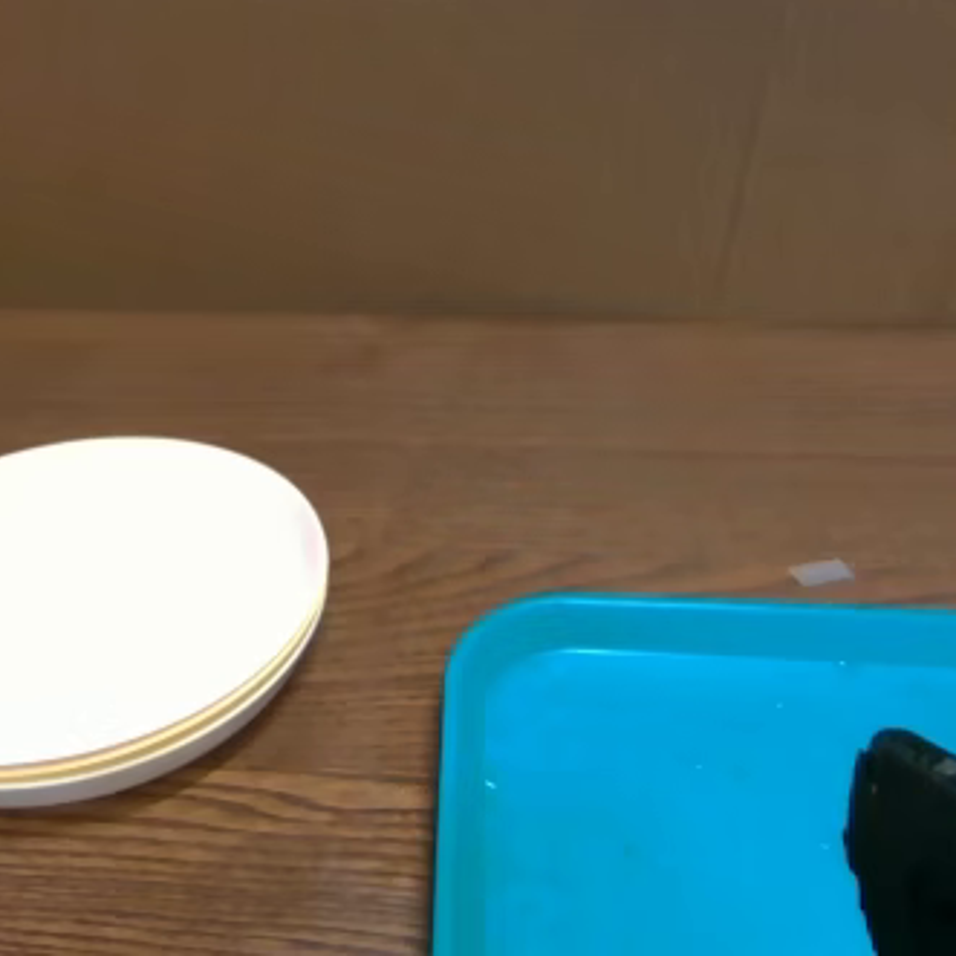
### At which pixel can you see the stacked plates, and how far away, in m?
(59, 610), 0.357 m

